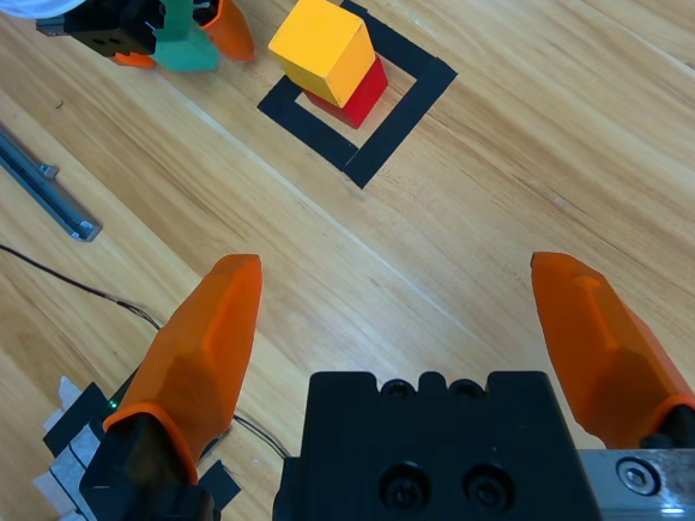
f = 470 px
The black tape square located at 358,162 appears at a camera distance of 322 millimeters.
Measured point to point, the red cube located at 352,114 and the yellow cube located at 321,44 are 60 millimeters apart.
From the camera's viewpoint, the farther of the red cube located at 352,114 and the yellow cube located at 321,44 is the red cube.
